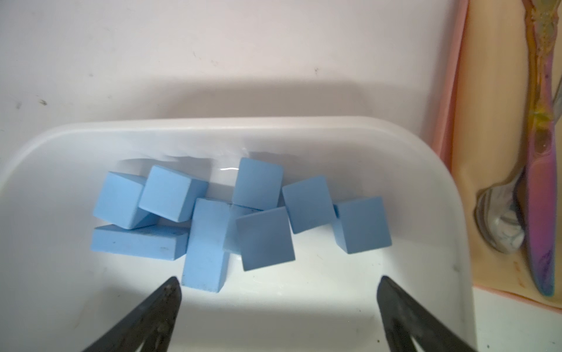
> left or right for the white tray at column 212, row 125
left
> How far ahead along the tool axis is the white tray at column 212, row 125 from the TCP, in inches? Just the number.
1.8
